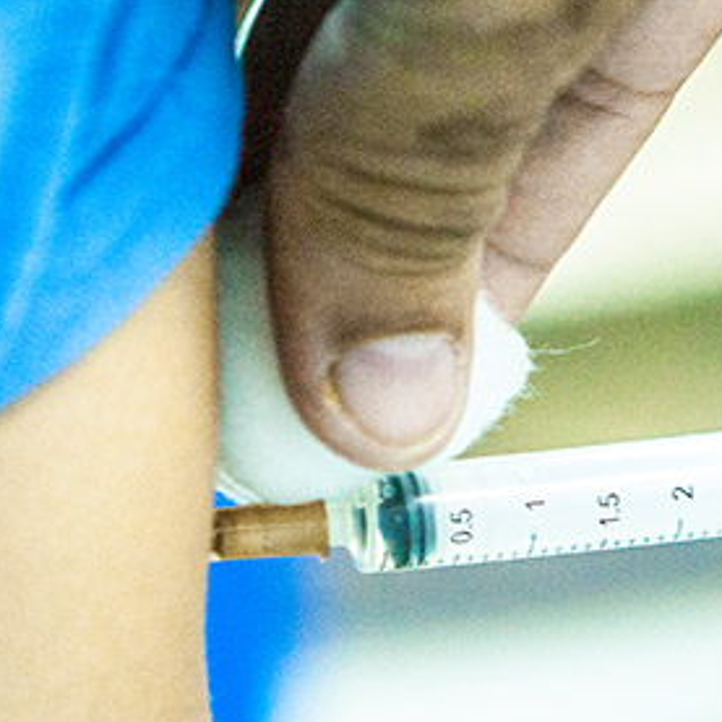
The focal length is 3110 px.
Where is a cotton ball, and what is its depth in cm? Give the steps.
Pixel: (272, 413)
Endpoints: (220, 387), (519, 394)
Size in pixels = sqrt((519 - 220)**2 + (394 - 387)**2) = 299 px
Actual size ~ 3.9 cm
Distance from the camera = focal length * actual size / size in pixels = 3110 * 3.9 / 299 = 40.6 cm
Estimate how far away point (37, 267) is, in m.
0.343
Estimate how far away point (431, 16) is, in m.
0.359
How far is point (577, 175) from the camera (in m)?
0.424
